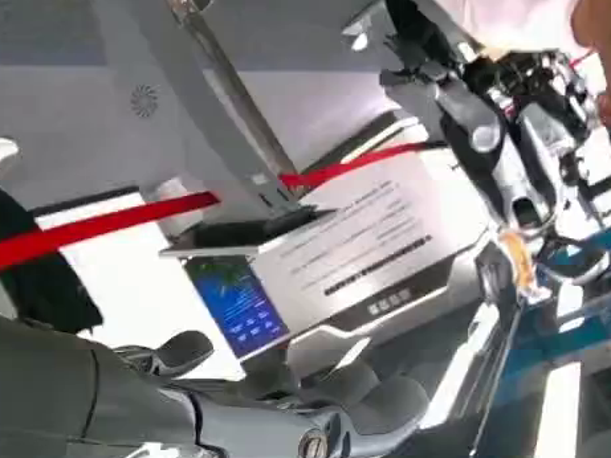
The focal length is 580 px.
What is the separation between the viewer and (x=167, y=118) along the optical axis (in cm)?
154.4

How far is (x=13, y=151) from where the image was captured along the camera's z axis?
98.74 inches

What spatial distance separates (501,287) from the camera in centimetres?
574.2

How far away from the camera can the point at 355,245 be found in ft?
27.796

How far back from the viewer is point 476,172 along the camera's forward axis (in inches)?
80.40

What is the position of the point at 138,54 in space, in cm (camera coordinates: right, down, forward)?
(-45.6, -47.5, 153.8)

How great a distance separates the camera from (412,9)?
207.1cm

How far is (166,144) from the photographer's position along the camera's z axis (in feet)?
5.135

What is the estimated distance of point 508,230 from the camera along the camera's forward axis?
6.725 ft

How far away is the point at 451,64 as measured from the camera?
2.015 meters
